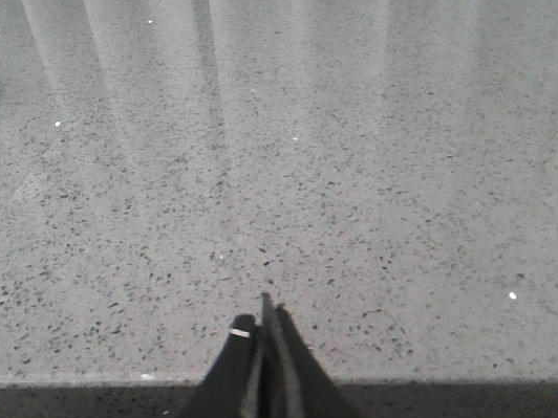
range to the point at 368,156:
28.0 cm
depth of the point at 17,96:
37.6 cm
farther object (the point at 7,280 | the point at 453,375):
the point at 7,280
